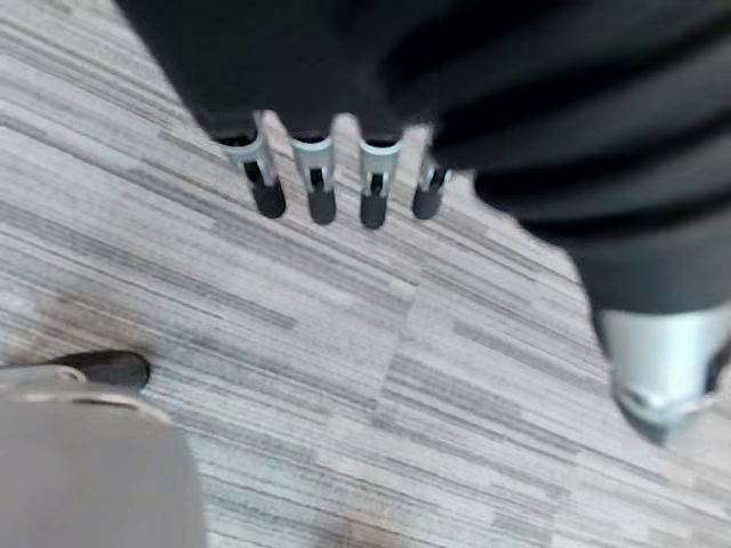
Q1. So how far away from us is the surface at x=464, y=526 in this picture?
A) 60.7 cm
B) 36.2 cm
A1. A

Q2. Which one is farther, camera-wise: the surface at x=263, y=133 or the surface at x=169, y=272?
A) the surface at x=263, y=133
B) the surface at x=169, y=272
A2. B

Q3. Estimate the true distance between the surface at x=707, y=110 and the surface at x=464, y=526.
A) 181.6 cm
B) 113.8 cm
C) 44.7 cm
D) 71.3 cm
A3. D

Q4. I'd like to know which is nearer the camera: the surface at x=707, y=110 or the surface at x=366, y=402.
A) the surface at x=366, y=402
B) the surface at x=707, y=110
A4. B

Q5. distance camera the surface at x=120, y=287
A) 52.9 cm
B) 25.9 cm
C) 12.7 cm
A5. A

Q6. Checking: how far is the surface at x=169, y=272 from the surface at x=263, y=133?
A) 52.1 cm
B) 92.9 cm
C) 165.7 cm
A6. A

